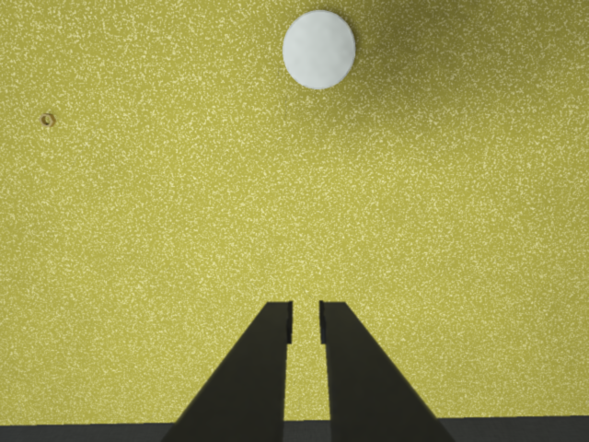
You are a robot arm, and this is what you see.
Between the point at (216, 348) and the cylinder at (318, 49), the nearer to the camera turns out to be the cylinder at (318, 49).
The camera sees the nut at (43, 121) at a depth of 315 millimeters.
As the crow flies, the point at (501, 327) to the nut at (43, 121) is 439 millimeters.
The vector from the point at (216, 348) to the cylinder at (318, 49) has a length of 286 millimeters.
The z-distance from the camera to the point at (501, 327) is 378 millimeters.
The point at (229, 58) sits 300 millimeters from the camera.
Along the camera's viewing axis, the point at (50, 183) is 336 millimeters out.
